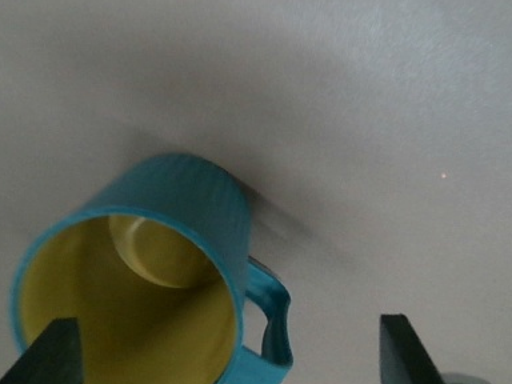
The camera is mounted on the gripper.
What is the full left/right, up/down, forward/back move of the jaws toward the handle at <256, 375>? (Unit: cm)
right 0.8 cm / down 4.8 cm / forward 5.1 cm
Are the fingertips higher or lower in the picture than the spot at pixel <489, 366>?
higher
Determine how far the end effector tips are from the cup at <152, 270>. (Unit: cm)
11.3 cm
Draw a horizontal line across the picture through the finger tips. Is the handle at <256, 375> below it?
yes
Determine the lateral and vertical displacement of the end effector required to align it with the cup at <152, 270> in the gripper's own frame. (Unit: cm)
left 4.6 cm / down 2.0 cm
